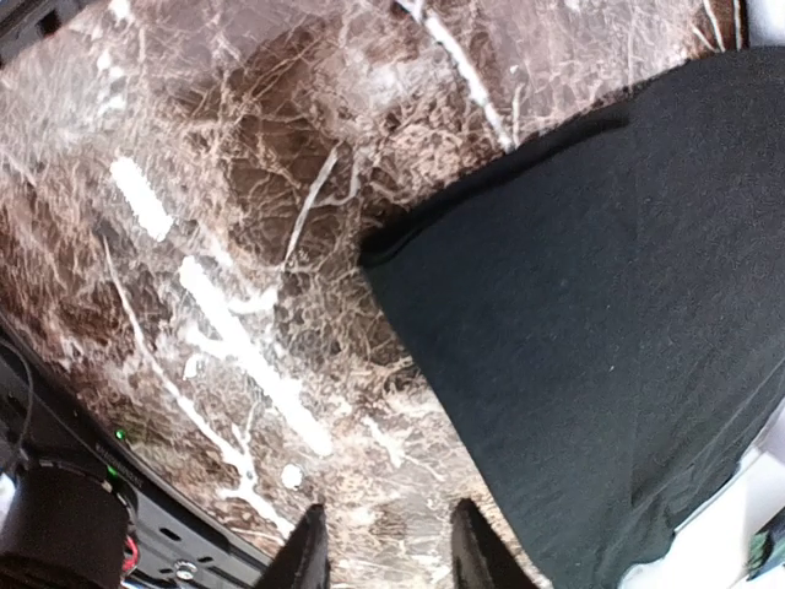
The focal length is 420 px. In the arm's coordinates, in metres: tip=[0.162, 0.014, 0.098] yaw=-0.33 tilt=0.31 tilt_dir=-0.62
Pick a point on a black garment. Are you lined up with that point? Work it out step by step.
Black garment: at (584, 295)
Going straight down, the gripper lands at: (324, 330)
Offset right in the picture ~ 0.130 m
Offset up in the picture ~ -0.005 m, after correcting for the viewing angle (in raw pixels, the point is above the landing spot)
Picture right, in the arm's axes = (cos(yaw), sin(yaw)) = (cos(-0.33), sin(-0.33)) = (0.946, -0.324)
Picture up, in the arm's axes = (-sin(yaw), cos(yaw)) = (0.324, 0.946)
Move = offset right * picture right + offset up * picture up = 0.130 * (0.946, -0.324) + (-0.005) * (0.324, 0.946) = (0.121, -0.047) m
Target = tip + move = (0.162, 0.014) + (0.121, -0.047) = (0.283, -0.033) m
Length of the move = sqrt(0.121**2 + (-0.047)**2) = 0.130 m
Lined up (within 0.02 m)? 0.130 >= 0.02, so no
